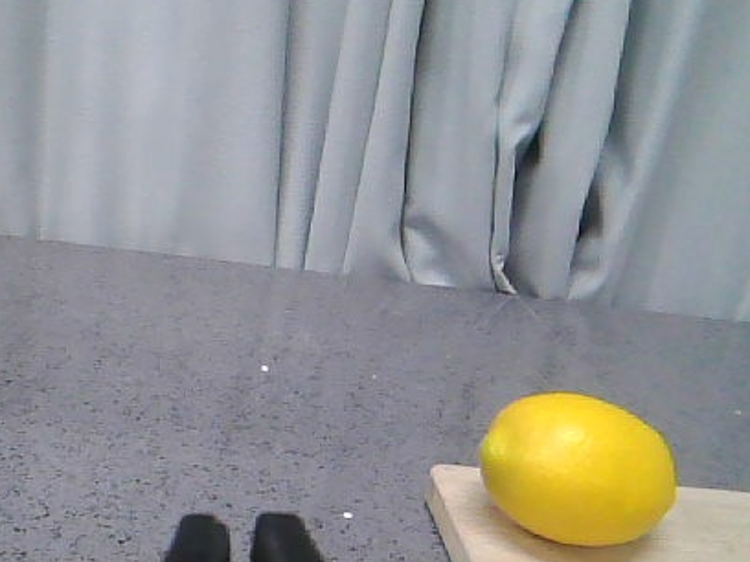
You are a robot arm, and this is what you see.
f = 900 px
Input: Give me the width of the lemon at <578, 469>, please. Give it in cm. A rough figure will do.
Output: Roughly 8 cm
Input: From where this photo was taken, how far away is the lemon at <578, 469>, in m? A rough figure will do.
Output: Roughly 0.36 m
